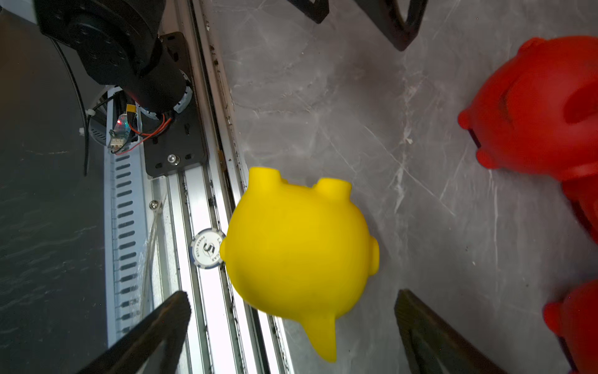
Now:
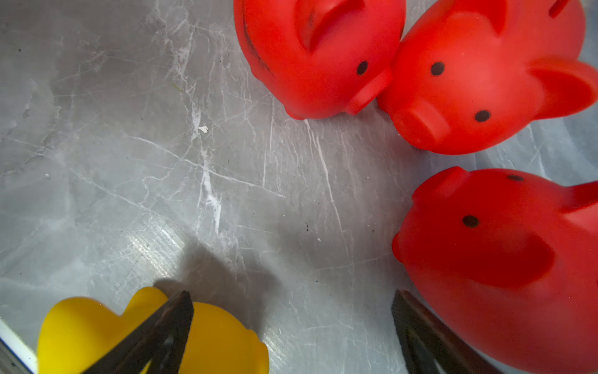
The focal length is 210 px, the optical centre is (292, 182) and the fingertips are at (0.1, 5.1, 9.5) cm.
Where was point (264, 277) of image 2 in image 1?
[419, 264]
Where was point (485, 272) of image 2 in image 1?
out of view
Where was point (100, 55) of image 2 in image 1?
[360, 71]
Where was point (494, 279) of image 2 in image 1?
out of view
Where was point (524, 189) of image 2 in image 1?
out of view
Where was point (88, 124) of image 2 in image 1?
[339, 106]
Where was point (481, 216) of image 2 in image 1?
out of view
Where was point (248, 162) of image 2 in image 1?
[434, 177]
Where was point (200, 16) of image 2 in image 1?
[431, 73]
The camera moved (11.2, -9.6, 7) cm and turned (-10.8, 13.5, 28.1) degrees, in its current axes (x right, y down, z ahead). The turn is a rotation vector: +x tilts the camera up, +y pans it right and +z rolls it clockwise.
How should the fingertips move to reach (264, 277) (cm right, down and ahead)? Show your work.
In image 1: (419, 264)
Lens distortion: small
Without the rotation = (419, 264) rotated by (10.8, -13.5, -28.1) degrees = (369, 168)
Shift in y = 168 − 277 = -109 px
Pixels from centre = 168 − 182 = -14 px
Depth = (focal length × move down − pixels from centre × move ahead) / shift = (210 × (-9.6) − (-14) × 7) / (-109) = (-2016 − (-98)) / (-109) = -1918 / (-109) = 17.6 cm
Right of the camera ≈ -2.3 cm
Down from the camera ≈ 7.4 cm
From the fingertips = (right, down, depth) − fingertips = (-2.3, 7.4, 17.6) − (0.1, 5.1, 9.5) = (-2.4, 2.3, 8.1) cm
Between the fingers? no
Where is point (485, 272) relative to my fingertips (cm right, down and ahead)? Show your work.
In image 1: out of view, so can't triangulate
Depth by eye ≈ 10.4 cm
Right of the camera ≈ 9.6 cm
Down from the camera ≈ 4.2 cm
From the fingertips = (right, down, depth) − fingertips = (9.6, 4.2, 10.4) − (0.1, 5.1, 9.5) = (9.5, -0.9, 0.9) cm
Between the fingers? no
